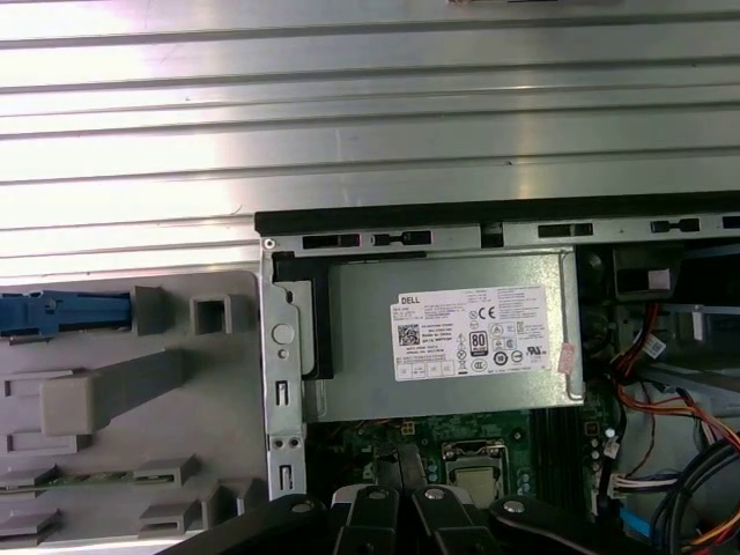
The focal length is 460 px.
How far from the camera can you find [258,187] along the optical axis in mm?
383

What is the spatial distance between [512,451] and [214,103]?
1.237ft

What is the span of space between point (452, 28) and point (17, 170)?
0.39 m

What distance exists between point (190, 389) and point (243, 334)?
61 mm

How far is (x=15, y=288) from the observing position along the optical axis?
37.1cm

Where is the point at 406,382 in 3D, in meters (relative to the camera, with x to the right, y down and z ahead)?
(0.017, 0.048, 0.223)

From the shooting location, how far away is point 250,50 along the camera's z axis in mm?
386

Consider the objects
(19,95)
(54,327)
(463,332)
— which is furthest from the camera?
(19,95)

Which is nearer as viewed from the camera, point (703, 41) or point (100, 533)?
point (100, 533)

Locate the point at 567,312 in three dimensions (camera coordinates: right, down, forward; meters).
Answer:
(0.097, 0.015, 0.225)

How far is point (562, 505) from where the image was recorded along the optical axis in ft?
1.18

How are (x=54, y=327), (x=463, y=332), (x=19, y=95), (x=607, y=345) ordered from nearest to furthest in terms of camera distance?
(x=463, y=332) → (x=54, y=327) → (x=607, y=345) → (x=19, y=95)

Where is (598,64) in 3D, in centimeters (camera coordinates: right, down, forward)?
(19.8, -19.0, 39.3)

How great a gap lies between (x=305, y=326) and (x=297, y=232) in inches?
1.72

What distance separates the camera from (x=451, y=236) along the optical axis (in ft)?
0.71

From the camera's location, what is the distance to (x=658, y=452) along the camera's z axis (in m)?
0.35

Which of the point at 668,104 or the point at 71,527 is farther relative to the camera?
the point at 668,104

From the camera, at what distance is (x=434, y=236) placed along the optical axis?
21.5cm

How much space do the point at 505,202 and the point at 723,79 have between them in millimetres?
333

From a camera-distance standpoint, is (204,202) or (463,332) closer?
(463,332)

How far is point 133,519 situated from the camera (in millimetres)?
364

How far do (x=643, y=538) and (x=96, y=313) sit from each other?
40.5 centimetres

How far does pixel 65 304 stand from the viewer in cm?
26.0
